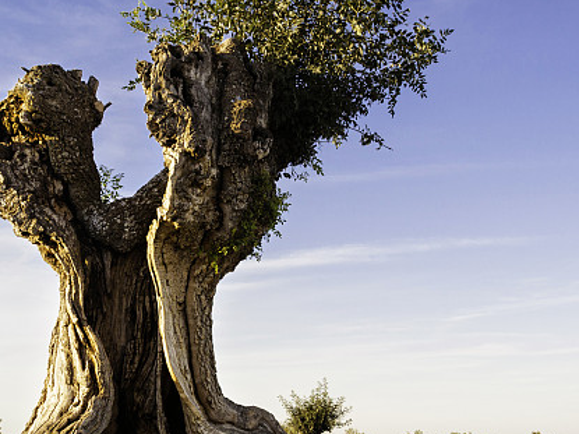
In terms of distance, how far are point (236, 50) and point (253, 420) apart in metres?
7.94

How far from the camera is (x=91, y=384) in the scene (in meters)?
12.8

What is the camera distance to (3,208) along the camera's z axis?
13157 millimetres

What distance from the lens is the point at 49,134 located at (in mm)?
13773

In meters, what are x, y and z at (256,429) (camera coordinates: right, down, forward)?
(-0.67, 4.17, 13.02)

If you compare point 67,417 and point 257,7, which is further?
point 257,7

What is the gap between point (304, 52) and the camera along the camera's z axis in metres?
16.6

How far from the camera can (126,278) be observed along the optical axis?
14.5m

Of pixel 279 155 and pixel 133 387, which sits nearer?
pixel 133 387

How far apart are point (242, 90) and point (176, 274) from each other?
4.22 metres

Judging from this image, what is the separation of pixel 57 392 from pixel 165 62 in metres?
6.98

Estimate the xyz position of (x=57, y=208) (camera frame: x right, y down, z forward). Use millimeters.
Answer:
(-4808, -181, 13557)

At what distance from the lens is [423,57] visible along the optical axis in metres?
17.0

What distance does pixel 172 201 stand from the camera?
12767 millimetres

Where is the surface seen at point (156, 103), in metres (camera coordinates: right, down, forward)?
(-2.61, -2.22, 12.90)

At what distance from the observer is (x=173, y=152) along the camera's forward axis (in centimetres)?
1280

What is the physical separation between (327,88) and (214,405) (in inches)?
319

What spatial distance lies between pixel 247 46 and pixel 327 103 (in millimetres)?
2408

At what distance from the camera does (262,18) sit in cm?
1650

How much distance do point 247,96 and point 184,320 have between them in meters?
4.95

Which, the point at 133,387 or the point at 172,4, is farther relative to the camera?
the point at 172,4
